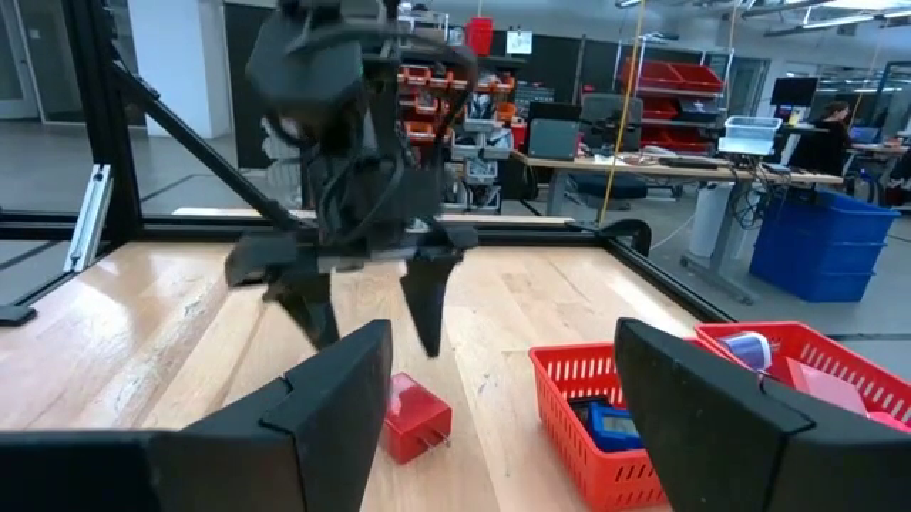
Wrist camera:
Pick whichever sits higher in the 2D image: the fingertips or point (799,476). the fingertips
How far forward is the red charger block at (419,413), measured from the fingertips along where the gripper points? about 16.3 cm
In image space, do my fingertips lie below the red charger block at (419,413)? no
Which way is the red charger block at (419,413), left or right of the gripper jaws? left
